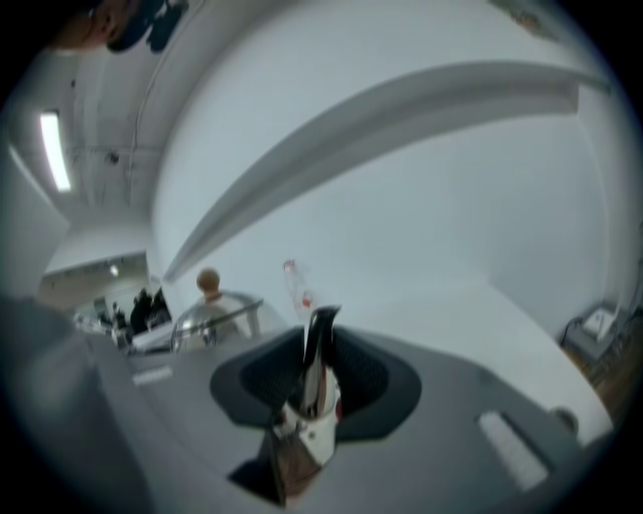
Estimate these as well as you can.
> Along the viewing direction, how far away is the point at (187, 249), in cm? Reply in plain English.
The scene depth at the point at (187, 249) is 111.8 centimeters.
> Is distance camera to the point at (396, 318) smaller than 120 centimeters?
yes
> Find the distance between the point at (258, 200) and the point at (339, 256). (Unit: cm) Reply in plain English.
From the point at (258, 200) to the point at (339, 256) it is 50.2 centimeters.
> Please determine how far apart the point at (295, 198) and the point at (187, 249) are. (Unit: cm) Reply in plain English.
The distance separating the point at (295, 198) and the point at (187, 249) is roughly 124.3 centimeters.
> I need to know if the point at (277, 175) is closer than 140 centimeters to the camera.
yes
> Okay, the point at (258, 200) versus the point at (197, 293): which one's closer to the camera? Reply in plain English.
Depth-wise, of the point at (258, 200) and the point at (197, 293), the nearer is the point at (258, 200).
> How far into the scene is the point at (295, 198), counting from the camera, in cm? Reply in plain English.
Looking through the camera, the point at (295, 198) is about 62.2 centimeters away.
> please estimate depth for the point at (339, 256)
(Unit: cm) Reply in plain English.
The camera sees the point at (339, 256) at a depth of 58.4 centimeters.
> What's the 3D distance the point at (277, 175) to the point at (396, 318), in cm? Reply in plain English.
In the real scene, the point at (277, 175) and the point at (396, 318) are separated by 78.6 centimeters, point to point.
